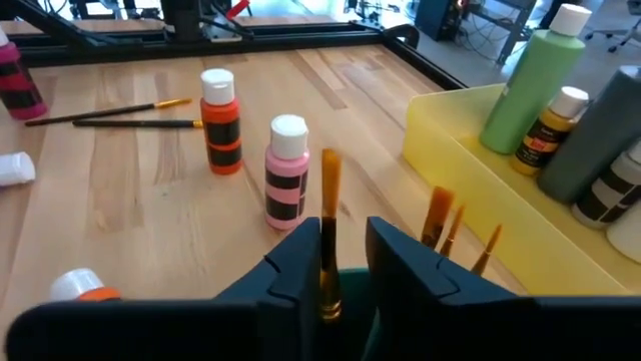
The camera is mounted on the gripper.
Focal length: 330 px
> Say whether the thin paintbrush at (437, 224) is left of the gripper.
no
